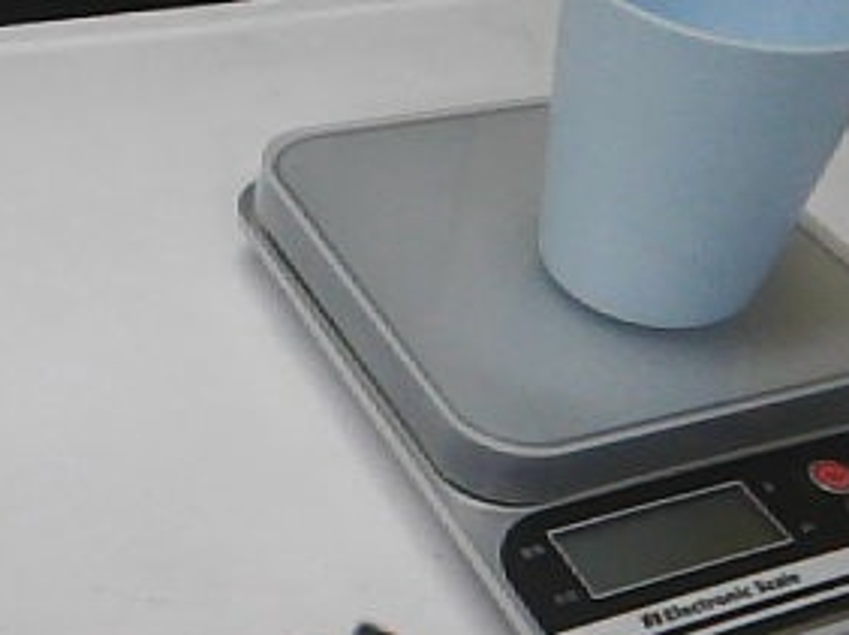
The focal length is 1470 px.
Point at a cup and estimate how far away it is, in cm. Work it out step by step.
Pixel: (739, 118)
Endpoints: (553, 100), (841, 132)
Size in pixels = sqrt((841 - 553)^2 + (132 - 100)^2) = 290 px
True size: about 6.5 cm
Depth = focal length * true size / size in pixels = 1470 * 6.5 / 290 = 32.9 cm
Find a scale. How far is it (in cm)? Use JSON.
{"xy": [678, 504], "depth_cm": 34.6}
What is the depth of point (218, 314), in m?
0.421
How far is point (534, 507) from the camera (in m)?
0.342
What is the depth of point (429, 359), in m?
0.355
